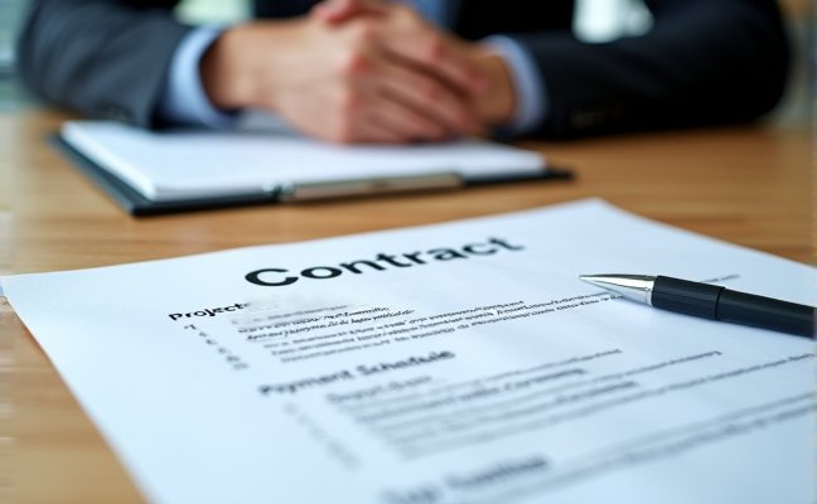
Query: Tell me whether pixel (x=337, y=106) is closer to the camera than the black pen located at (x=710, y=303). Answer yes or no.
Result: no
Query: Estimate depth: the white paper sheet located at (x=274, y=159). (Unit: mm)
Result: About 712 millimeters from the camera.
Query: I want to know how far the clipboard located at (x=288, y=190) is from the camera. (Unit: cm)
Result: That's 65.3 centimeters.
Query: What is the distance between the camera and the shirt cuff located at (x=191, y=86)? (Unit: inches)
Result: Looks like 31.4 inches.
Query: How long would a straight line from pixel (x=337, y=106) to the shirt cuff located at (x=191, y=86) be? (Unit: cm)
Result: 9.7 centimeters or so.
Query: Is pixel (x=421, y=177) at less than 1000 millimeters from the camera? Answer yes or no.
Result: yes
